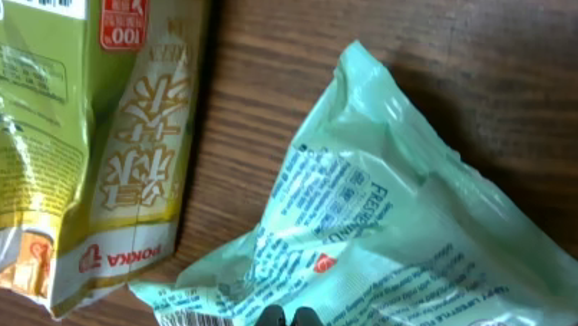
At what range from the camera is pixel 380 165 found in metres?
0.100

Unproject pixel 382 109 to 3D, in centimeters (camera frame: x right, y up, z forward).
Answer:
(2.0, 1.2, 10.1)

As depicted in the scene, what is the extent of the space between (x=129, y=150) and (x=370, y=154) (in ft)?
0.233

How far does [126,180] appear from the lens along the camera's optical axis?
13.8 centimetres

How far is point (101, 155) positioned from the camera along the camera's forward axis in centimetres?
12.4

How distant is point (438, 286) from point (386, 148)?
0.109ft

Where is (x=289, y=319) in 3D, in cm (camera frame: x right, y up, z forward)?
(0.0, -4.2, 12.6)

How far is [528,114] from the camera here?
0.384ft

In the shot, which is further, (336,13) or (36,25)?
(336,13)

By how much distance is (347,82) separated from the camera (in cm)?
10.2

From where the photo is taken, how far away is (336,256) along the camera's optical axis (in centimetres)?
11.4

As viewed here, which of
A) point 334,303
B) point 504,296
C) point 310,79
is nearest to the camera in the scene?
point 504,296

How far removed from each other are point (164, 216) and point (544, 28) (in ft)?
0.411

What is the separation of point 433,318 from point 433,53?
67 millimetres

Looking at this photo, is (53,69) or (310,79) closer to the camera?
(53,69)

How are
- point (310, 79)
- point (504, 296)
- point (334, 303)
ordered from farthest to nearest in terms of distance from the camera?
point (310, 79) → point (334, 303) → point (504, 296)

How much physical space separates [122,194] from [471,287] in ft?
0.325

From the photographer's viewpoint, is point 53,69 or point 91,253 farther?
point 91,253

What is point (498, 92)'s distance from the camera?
0.119 metres

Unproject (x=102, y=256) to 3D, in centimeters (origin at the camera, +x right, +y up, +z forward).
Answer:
(-5.8, -2.9, 14.5)

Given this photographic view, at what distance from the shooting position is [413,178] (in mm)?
101

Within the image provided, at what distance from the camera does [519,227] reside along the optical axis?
100mm

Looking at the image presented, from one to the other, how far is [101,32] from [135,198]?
56 mm
